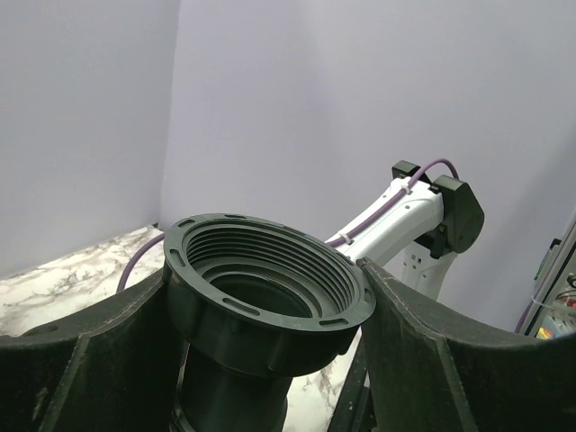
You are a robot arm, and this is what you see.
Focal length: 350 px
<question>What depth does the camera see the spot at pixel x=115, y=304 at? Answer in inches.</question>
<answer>about 3.7 inches</answer>
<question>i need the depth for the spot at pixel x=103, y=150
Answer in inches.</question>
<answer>about 33.7 inches</answer>
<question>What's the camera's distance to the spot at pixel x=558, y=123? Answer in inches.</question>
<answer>about 27.0 inches</answer>
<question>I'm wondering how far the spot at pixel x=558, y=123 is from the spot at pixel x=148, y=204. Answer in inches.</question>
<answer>about 41.2 inches</answer>
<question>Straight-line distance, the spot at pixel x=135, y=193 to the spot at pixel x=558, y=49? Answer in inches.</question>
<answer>about 40.9 inches</answer>
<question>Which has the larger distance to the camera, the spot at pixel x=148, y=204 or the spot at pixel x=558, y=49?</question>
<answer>the spot at pixel x=148, y=204</answer>
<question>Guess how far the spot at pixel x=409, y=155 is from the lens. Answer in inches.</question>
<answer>about 31.7 inches</answer>
